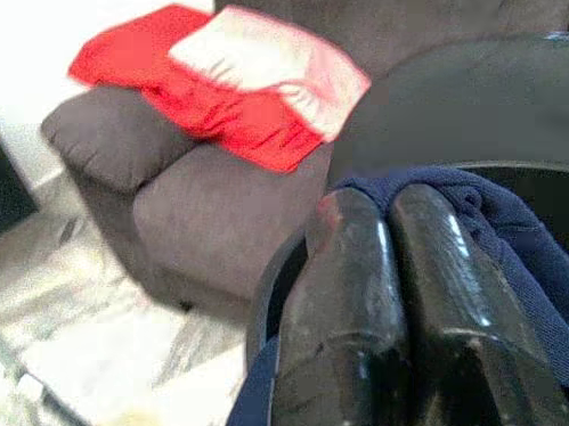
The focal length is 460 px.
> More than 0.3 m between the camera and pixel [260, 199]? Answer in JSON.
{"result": true}
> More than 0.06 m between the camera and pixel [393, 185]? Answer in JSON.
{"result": true}
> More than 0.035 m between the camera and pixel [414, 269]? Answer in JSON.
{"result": true}
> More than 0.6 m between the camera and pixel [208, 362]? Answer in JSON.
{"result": true}
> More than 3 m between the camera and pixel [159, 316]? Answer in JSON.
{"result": false}
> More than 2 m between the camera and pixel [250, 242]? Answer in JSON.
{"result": false}
